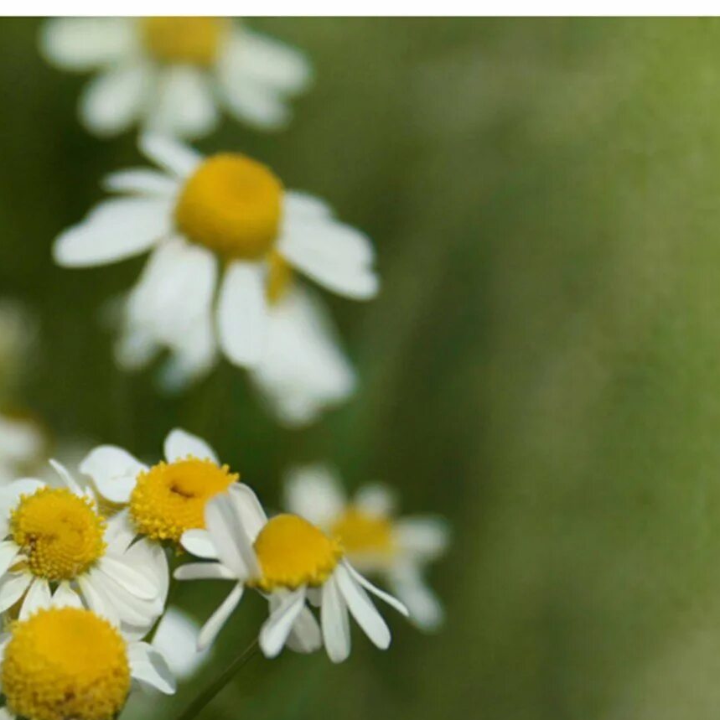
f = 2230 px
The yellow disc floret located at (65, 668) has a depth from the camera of 12 centimetres.
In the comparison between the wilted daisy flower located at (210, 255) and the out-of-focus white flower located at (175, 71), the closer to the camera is the wilted daisy flower.
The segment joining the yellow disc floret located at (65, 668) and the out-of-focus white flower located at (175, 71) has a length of 9 centimetres.
